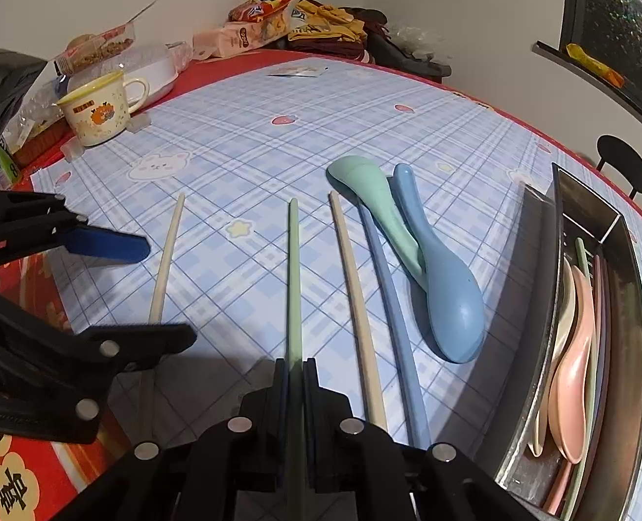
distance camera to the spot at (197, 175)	23.2 cm
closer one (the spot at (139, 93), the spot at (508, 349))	The spot at (508, 349)
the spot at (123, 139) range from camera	30.3 cm
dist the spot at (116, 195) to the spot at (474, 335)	28.7 cm
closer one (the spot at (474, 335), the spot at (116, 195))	The spot at (474, 335)
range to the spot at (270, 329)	14.2 cm
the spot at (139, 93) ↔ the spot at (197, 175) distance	24.4 cm
